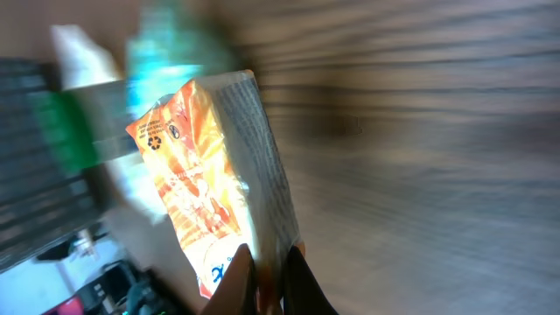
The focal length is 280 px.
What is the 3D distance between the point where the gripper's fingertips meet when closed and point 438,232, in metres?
0.07

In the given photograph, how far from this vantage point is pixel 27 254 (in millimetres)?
505

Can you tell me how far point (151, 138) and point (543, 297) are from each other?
0.16 meters

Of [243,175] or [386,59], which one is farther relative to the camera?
[386,59]

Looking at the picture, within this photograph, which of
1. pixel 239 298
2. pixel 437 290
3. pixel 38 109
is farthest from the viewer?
pixel 38 109

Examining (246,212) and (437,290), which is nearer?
(246,212)

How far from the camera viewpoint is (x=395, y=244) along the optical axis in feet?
0.46

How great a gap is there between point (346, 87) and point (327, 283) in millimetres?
129

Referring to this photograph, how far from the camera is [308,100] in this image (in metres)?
0.15

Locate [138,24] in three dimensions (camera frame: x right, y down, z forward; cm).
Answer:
(-13.1, -12.4, 26.6)

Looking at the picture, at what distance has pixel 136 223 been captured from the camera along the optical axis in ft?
1.81

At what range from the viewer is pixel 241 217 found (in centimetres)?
8.1

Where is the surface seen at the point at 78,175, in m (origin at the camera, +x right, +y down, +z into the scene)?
(-0.399, 0.038, 0.564)

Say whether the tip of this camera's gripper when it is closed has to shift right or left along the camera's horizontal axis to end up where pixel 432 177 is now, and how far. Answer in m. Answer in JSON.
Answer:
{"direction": "right", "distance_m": 0.064}

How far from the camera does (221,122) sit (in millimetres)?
83

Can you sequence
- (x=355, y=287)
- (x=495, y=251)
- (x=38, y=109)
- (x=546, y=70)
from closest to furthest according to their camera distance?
(x=546, y=70)
(x=495, y=251)
(x=355, y=287)
(x=38, y=109)

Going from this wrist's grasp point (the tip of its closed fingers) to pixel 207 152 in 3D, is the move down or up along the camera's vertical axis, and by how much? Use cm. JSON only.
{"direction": "up", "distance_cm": 3.6}

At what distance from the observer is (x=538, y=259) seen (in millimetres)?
98

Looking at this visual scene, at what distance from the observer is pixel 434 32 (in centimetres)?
10.0

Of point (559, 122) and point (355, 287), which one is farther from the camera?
point (355, 287)

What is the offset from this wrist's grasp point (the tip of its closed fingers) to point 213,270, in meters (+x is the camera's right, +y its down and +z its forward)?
(-0.025, 0.010, 0.017)

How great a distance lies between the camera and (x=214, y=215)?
0.10 meters

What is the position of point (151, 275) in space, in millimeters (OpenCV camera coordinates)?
(-252, 238, 565)

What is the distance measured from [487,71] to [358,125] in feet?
0.17

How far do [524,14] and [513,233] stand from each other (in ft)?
0.24

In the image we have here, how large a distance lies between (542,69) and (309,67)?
0.09m
